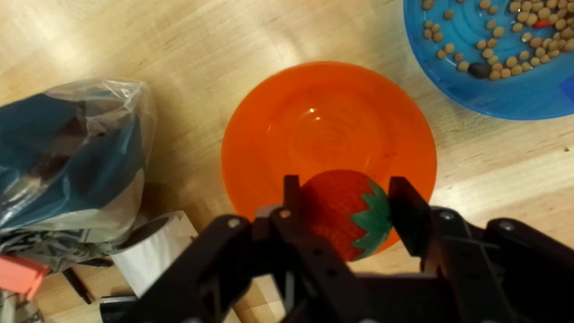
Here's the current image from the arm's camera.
Looking at this photo, what's the depth of the spot at (338, 285)? Answer in millimetres. No need to be exact. Answer in a sentence.
The distance from the camera to the spot at (338, 285) is 81 mm.

Estimate the distance from the camera to the spot at (489, 186). Answer in millimetres. No need to be exact. Answer in a sentence.
Looking through the camera, the spot at (489, 186) is about 219 mm away.

In this picture, how far from the camera is the bench at (202, 54)? Answer in millimetres. No need to be exact. Answer in a sentence.
Measured from the camera, the bench at (202, 54) is 227 mm away.

How far is the bench at (202, 54) to the orange bowl at (323, 125)? Answer in millimetres. No need to be exact. Answer in a sentence.
The vector from the bench at (202, 54) to the orange bowl at (323, 125) has a length of 97 mm.

How much farther away does the spot at (167, 111) sit than the spot at (420, 297)? Answer in millimetres. No need to be exact. Answer in a sentence.
The difference in camera distance, the spot at (167, 111) minus the spot at (420, 297), is 158 mm.

Give me the range from the camera to the orange bowl at (323, 125). Answer in millimetres. No need to be exact. Answer in a sentence.
The depth at the orange bowl at (323, 125) is 224 mm.

distance from the spot at (489, 186) to the spot at (420, 297)? Answer in millimetres. No need to be exact. Answer in a sentence.
The real-world distance between the spot at (489, 186) and the spot at (420, 297) is approximately 166 mm.

